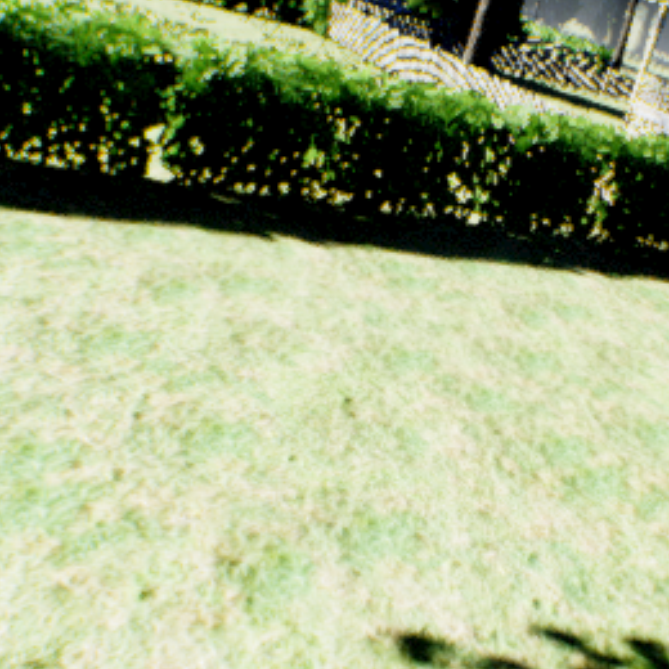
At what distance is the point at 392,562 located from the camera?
4.99 metres

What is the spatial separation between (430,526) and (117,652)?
214 cm

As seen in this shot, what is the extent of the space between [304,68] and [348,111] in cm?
72

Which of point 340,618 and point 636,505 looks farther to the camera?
point 636,505

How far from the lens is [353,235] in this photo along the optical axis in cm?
1090

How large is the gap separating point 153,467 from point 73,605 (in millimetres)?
1303

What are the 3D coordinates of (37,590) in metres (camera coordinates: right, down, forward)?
(-1.45, 1.30, 4.37)

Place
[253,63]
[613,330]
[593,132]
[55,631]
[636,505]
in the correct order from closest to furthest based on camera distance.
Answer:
1. [55,631]
2. [636,505]
3. [613,330]
4. [253,63]
5. [593,132]

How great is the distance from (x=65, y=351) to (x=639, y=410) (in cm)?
511

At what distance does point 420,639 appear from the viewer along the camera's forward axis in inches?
174

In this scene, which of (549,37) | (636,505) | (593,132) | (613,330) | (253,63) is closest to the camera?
(636,505)

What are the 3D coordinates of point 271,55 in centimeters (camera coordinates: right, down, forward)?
(-70, -354, 1108)

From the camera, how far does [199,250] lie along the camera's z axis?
923cm

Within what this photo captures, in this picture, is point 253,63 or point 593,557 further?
point 253,63

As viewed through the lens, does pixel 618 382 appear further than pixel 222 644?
Yes

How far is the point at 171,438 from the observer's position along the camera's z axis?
583cm

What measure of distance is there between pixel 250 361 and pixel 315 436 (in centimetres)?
118

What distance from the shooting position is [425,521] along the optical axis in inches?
214

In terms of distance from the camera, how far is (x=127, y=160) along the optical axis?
10248 mm

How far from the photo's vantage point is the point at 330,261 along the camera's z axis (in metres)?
9.80

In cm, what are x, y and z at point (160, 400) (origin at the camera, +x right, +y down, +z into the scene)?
(-121, 50, 627)

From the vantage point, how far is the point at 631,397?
7.93 metres

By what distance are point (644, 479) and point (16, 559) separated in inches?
181
